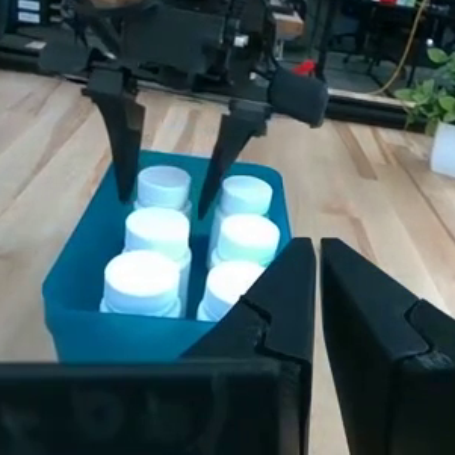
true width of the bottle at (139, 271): 32mm.
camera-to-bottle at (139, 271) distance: 227mm.
